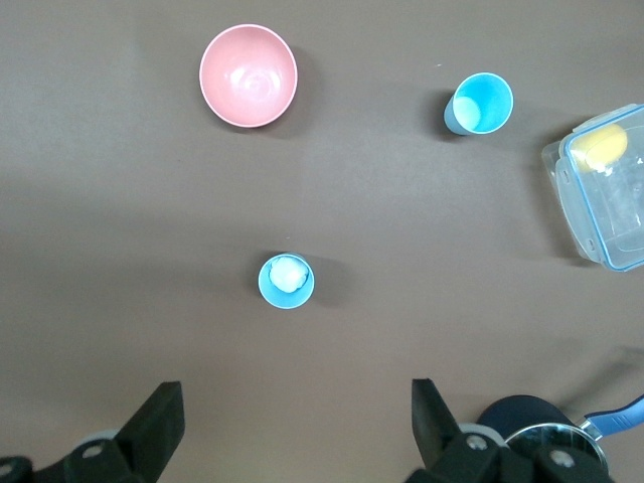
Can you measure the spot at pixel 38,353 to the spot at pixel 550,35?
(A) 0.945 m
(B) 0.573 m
A
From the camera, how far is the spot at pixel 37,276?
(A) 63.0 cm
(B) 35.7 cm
A
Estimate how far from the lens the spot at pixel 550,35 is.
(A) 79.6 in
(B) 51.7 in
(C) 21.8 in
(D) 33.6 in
C
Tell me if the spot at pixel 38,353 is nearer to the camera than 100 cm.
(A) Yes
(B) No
A
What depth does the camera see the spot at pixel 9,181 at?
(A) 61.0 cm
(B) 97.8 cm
A
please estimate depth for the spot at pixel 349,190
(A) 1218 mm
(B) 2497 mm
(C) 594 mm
C
